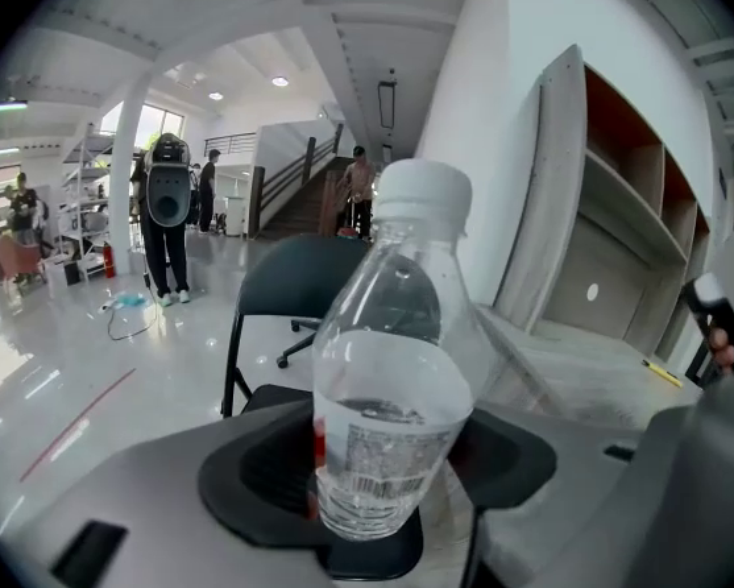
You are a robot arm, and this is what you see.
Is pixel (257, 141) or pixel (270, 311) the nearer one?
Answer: pixel (270, 311)
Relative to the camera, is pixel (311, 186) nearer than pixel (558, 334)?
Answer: no
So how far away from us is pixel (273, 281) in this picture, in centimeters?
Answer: 39.4 cm
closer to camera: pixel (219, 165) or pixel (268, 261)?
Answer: pixel (268, 261)
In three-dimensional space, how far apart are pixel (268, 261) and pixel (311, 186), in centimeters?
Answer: 498.2 cm
